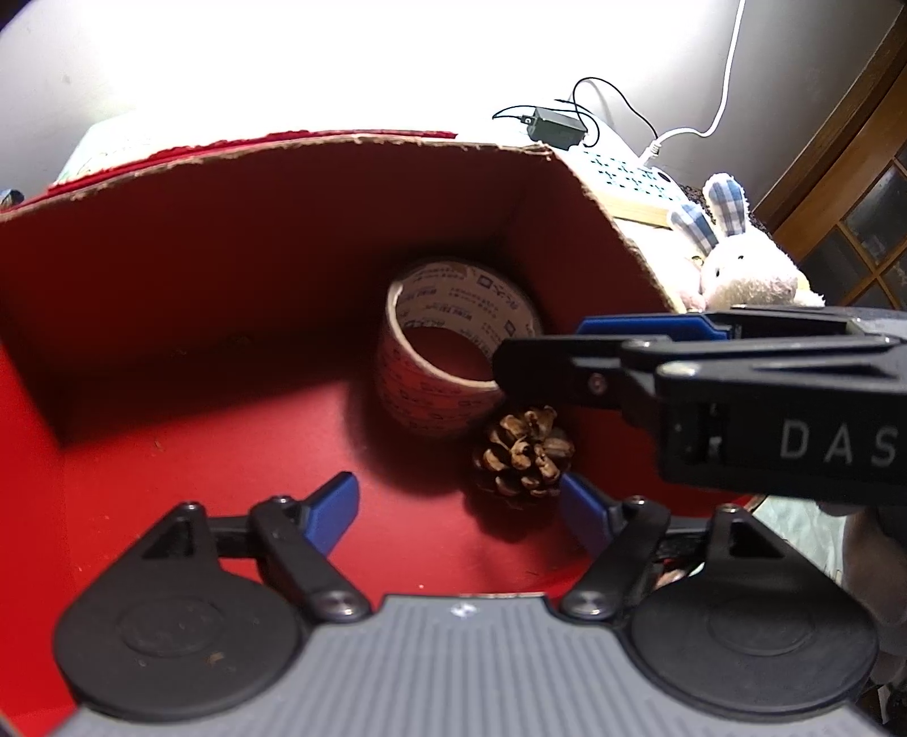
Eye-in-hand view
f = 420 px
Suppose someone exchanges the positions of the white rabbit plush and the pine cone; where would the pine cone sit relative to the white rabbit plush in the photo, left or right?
right
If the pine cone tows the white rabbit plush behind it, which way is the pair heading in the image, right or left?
left
